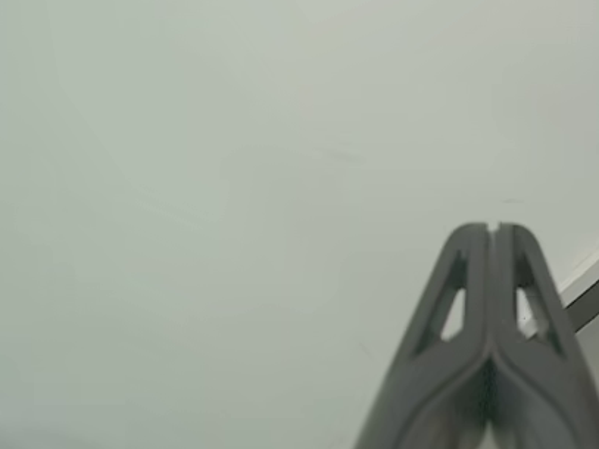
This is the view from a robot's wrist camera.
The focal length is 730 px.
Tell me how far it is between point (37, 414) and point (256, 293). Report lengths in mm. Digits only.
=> 381
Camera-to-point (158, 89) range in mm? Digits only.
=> 767
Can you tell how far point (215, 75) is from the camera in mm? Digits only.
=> 748
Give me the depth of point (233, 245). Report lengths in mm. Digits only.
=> 865
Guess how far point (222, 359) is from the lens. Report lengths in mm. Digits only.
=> 974
